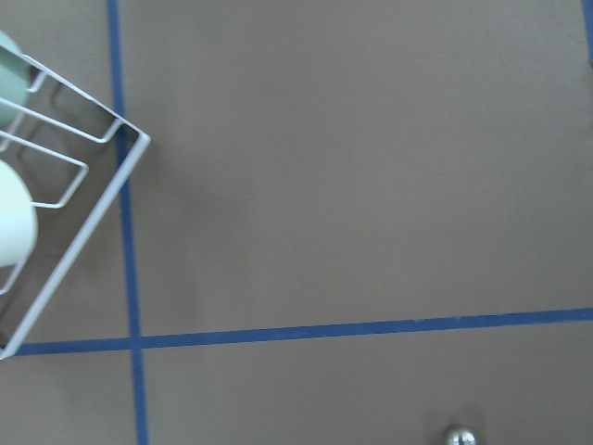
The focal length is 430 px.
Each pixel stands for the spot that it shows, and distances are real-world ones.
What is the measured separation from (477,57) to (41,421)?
0.476 metres

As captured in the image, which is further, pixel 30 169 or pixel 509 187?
pixel 30 169

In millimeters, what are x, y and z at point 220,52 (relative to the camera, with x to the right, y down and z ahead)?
(-65, -148, 369)

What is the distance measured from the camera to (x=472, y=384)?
34.4 centimetres

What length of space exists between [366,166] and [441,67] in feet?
0.338

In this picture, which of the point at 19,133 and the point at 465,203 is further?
the point at 19,133

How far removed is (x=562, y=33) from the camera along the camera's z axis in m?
0.352

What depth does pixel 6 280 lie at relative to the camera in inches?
14.48

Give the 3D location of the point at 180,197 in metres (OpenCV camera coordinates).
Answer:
(-0.099, -0.023, 0.365)

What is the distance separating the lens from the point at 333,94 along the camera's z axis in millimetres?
361

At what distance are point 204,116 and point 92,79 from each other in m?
0.106

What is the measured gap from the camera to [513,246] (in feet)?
1.140

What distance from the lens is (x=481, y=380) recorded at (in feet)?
1.129

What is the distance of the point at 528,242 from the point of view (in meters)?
0.347

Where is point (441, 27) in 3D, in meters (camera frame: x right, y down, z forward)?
(0.120, -0.164, 0.358)

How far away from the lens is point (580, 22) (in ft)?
1.155

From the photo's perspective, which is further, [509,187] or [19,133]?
[19,133]

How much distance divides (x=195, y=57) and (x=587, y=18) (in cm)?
32.9

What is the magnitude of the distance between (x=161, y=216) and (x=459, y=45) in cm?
28.6

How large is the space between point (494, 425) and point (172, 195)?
0.322 meters

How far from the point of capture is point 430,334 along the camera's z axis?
1.142 ft
